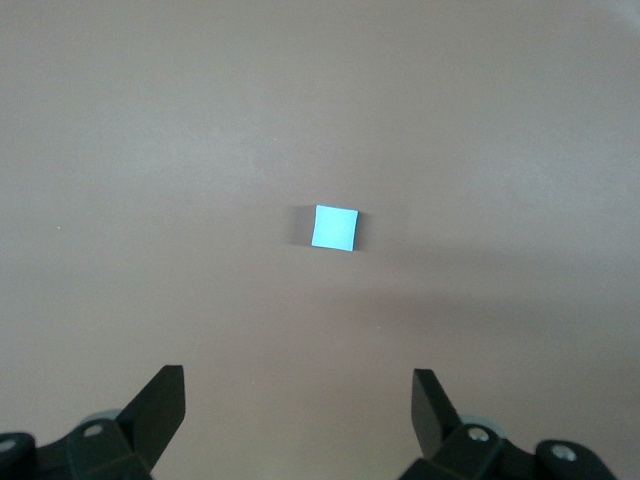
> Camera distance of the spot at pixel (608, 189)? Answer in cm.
60.9 cm
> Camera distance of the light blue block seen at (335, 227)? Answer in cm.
56.9 cm
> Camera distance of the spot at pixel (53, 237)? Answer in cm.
63.5 cm
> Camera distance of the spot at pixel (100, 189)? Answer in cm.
62.4 cm
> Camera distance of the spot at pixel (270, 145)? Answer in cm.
61.1 cm
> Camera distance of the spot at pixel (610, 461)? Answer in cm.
66.3 cm
